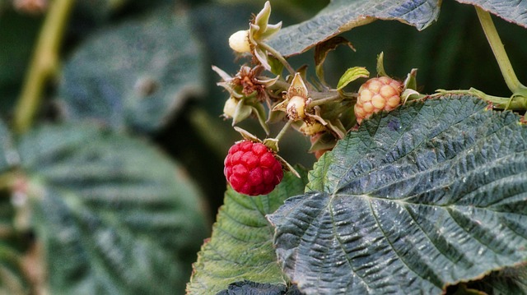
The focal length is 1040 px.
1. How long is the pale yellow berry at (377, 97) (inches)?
0.6
